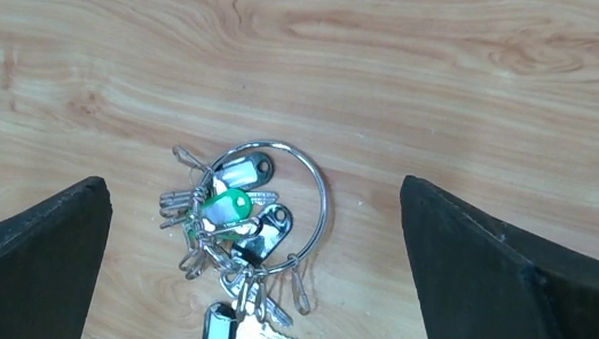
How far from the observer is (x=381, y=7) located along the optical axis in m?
0.306

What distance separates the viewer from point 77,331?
0.122 metres

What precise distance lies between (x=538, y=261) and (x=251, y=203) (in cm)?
23.9

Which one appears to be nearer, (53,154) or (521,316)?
(521,316)

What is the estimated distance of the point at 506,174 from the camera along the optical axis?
0.282 m

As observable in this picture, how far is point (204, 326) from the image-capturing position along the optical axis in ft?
1.035

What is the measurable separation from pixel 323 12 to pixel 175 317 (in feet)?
0.728

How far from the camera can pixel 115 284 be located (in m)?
0.338

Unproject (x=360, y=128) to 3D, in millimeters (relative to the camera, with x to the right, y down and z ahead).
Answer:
(36, -25, 304)

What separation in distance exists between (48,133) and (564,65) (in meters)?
0.351

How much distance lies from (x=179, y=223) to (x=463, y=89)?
0.198 metres

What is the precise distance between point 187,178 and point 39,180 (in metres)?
0.127

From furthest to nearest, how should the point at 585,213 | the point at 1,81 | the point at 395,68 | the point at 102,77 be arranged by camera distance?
the point at 1,81
the point at 102,77
the point at 395,68
the point at 585,213

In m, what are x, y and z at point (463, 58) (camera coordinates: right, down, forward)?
(0.095, -0.065, 0.292)

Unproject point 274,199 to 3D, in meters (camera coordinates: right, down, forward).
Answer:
(-0.017, 0.019, 0.312)

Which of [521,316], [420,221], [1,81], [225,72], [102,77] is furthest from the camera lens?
[1,81]

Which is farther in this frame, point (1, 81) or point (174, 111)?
point (1, 81)

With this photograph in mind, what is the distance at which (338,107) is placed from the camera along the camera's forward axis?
0.308 m

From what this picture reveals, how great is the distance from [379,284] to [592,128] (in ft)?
0.466

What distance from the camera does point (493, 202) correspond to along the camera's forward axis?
0.927ft

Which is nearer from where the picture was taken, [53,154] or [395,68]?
[395,68]

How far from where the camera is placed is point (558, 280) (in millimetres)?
76

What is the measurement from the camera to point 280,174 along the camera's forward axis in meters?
0.314
